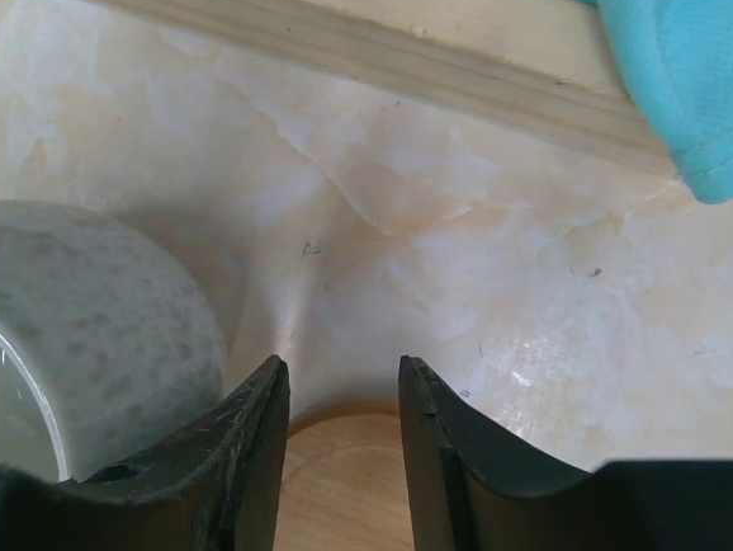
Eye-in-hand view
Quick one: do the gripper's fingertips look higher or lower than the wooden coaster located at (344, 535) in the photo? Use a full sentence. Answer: In the photo, the gripper's fingertips appear higher than the wooden coaster located at (344, 535).
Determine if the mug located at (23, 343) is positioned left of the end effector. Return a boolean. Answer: True
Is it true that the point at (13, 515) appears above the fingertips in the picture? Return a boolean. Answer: False.
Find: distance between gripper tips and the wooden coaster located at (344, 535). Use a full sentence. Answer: The wooden coaster located at (344, 535) sits 3 in from the gripper's fingertips.
